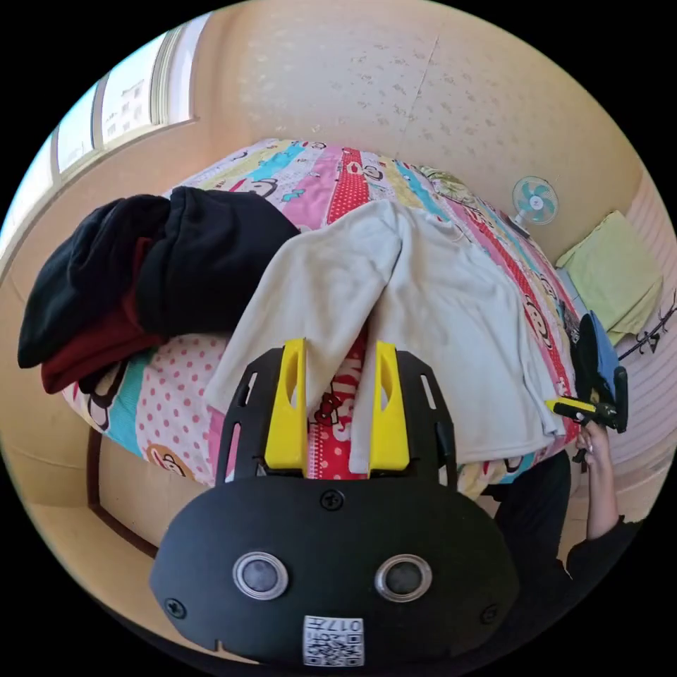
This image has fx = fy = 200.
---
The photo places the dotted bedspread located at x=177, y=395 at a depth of 188 millimetres.
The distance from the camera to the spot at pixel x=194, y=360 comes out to 214 millimetres.
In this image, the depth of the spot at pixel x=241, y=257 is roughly 195 millimetres.
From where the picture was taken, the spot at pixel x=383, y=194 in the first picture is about 576 millimetres away.
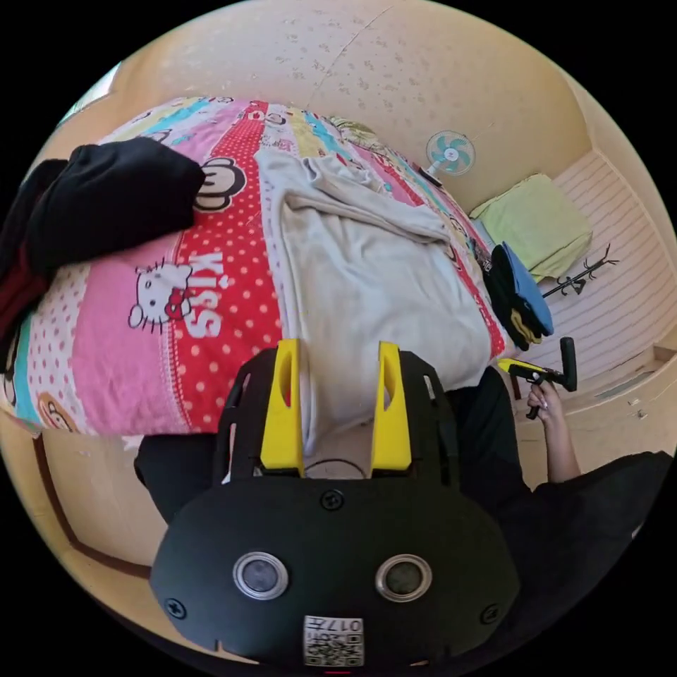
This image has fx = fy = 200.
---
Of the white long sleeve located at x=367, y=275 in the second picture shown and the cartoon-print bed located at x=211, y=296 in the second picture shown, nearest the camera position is the cartoon-print bed.
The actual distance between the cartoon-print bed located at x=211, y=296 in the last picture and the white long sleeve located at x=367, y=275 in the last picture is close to 216 millimetres.
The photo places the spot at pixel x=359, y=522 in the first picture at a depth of 41 millimetres.
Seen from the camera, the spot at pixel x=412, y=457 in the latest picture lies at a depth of 63 millimetres.
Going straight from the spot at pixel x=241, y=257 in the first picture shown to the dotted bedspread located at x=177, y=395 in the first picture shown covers 181 millimetres.
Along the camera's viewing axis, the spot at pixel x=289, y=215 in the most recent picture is 249 millimetres out.
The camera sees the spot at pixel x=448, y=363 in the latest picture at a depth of 329 millimetres.
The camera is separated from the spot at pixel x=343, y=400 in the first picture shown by 229 millimetres.
